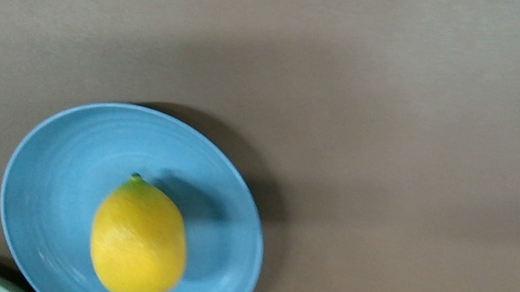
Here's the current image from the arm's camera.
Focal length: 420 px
Could you tell me the width of the lemon seen at (x=138, y=239)?
a: 0.656m b: 0.154m c: 0.318m d: 0.075m
d
Could you estimate how far the blue plate seen at (x=83, y=151) is from the camera?
a: 0.202m b: 0.311m c: 0.132m d: 0.478m
b
